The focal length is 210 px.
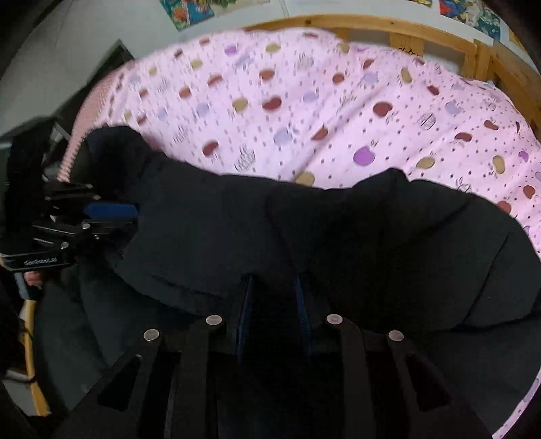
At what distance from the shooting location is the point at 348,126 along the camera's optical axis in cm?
16.3

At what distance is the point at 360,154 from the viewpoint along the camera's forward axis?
0.15 m

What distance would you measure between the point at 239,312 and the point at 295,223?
0.06 metres

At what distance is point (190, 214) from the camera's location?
13.9 centimetres

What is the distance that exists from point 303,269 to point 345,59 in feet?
0.78

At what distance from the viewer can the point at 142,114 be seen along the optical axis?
24.0 cm

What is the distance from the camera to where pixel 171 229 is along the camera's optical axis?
5.43 inches

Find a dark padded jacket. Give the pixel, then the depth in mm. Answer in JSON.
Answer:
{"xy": [304, 236], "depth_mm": 123}

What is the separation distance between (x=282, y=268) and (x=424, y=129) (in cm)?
17.3

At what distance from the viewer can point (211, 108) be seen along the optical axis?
0.22m

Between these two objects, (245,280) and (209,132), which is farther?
(209,132)

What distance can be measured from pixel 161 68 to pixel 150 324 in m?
0.36

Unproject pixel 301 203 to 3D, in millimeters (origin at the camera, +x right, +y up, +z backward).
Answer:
(18, 15, -129)

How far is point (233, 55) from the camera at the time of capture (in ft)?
0.68

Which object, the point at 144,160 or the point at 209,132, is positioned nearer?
the point at 144,160

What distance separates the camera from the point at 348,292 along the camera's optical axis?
109mm

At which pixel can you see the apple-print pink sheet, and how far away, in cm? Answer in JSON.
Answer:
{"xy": [338, 111], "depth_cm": 17.0}

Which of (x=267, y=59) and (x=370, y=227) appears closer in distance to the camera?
(x=370, y=227)

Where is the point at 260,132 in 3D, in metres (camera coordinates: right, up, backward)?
(-0.011, 0.098, -0.198)
